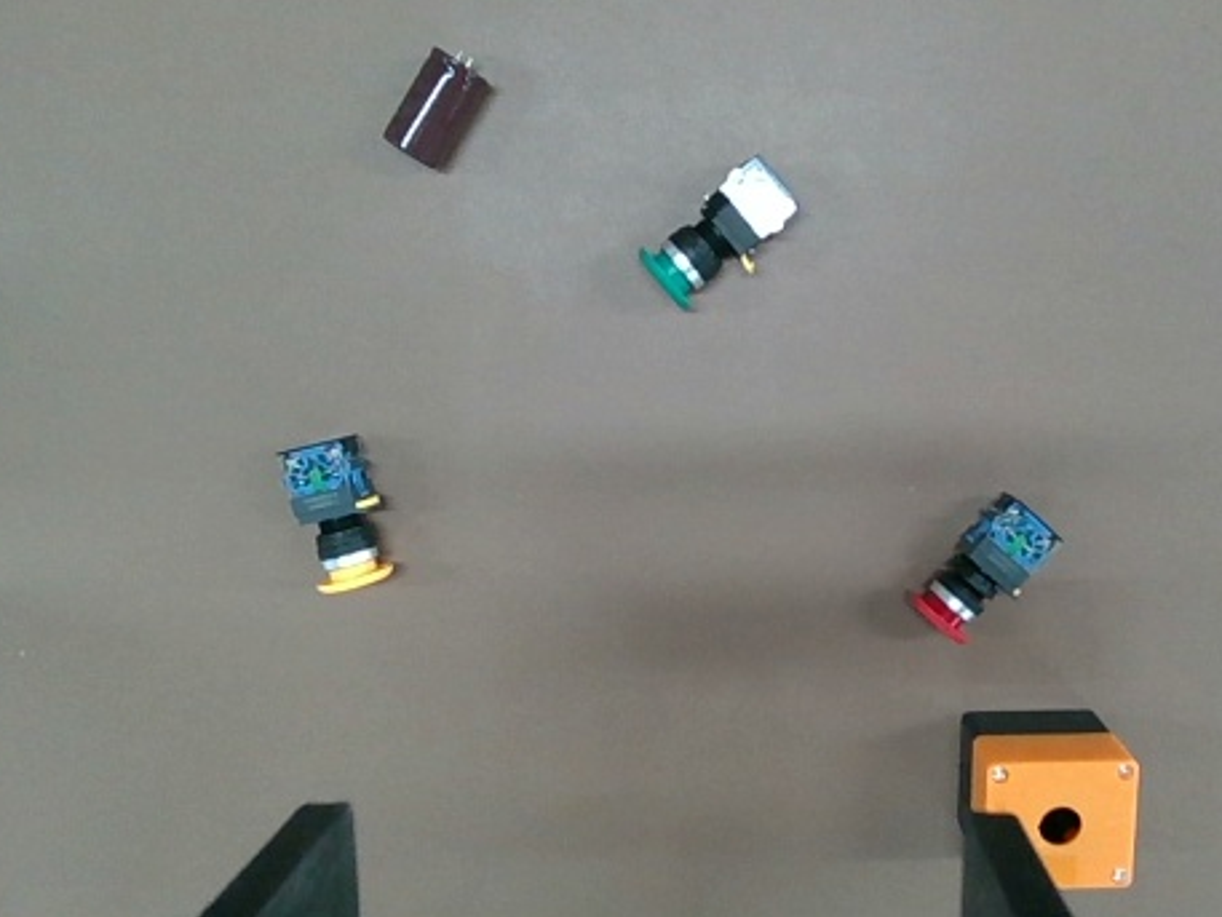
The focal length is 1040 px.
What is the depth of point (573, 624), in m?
0.569
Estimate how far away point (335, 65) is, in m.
0.517
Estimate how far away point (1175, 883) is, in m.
0.594
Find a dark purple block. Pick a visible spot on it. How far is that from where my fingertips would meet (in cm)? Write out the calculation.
Where the fingertips would meet: pixel (668, 832), depth ≈ 16.4 cm
Dark purple block: pixel (447, 92), depth ≈ 49.6 cm
Ahead = object depth − fingertip depth = 49.6 − 16.4 = 33.2 cm
Right of the fingertips ≈ -12.8 cm
Down from the fingertips ≈ -23.5 cm
Straight-line distance = √(ahead² + right² + down²) = √(33.2² + (-12.8)² + (-23.5)²) = 42.6 cm
